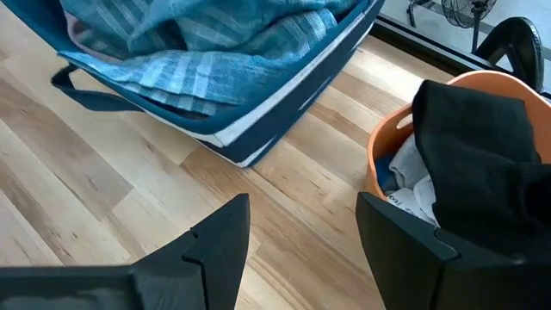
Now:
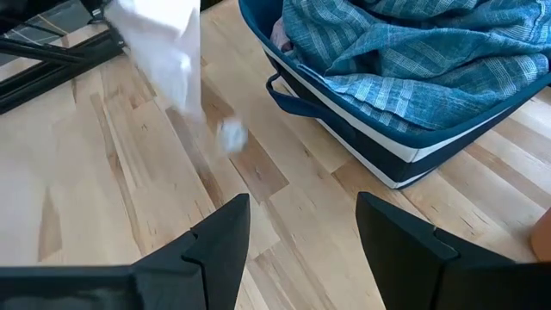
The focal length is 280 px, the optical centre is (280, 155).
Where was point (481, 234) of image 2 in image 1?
[328, 193]
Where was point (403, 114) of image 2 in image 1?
[203, 93]
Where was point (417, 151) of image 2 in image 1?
[215, 136]
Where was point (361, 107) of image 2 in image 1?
[152, 94]
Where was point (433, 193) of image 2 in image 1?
[283, 162]
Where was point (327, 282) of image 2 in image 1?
hidden
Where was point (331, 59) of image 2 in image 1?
[131, 37]
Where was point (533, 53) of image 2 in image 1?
[319, 9]
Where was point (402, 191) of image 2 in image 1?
[253, 168]
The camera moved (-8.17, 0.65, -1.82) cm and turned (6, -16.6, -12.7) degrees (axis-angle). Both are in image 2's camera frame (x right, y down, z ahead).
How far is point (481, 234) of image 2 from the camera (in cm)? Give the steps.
Match in image 1: (328, 193)
Lens distortion: small
With the camera's turn undone = (328, 193) rotated by (-6, 16.6, 12.7) degrees = (405, 249)
Disparity in x = 405 − 481 = -76 px
Pixels from centre = 405 − 280 = 125 px
Depth = (focal length × move right − pixels from centre × move ahead) / disparity = (280 × (-8.17) − 125 × (-1.82)) / (-76) = (-2287.6 − (-227.5)) / (-76) = -2060.1 / (-76) = 27.1 cm
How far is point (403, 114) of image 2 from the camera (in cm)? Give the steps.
Match in image 1: (203, 93)
Lens distortion: small
With the camera's turn undone = (203, 93) rotated by (-6, 16.6, 12.7) degrees = (298, 119)
Disparity in x = 298 − 403 = -105 px
Pixels from centre = 298 − 280 = 18 px
Depth = (focal length × move right − pixels from centre × move ahead) / disparity = (280 × (-8.17) − 18 × (-1.82)) / (-105) = (-2287.6 − (-32.76)) / (-105) = -2254.84 / (-105) = 21.5 cm
